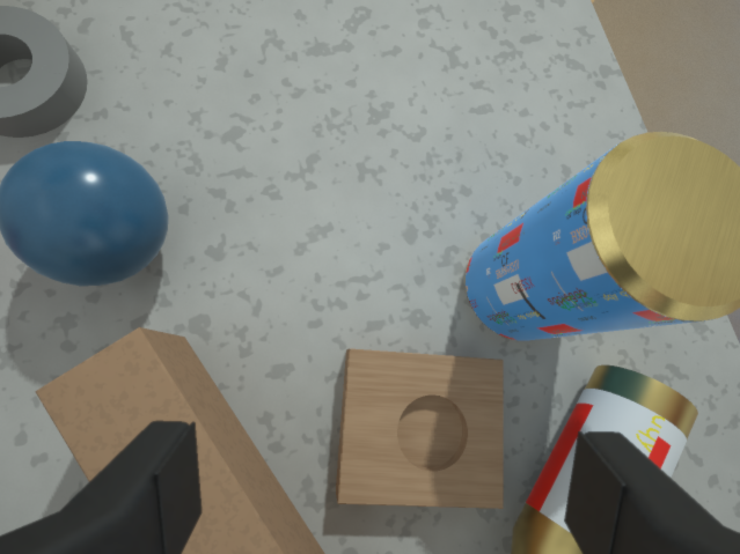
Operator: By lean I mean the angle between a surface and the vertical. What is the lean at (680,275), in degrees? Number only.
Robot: 90
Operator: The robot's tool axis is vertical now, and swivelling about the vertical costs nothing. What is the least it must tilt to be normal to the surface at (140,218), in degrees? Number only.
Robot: 63
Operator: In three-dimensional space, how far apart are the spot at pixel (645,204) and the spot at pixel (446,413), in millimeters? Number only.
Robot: 138
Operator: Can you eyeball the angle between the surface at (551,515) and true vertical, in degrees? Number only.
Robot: 28
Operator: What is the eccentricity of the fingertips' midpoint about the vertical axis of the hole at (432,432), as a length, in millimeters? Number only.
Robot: 46
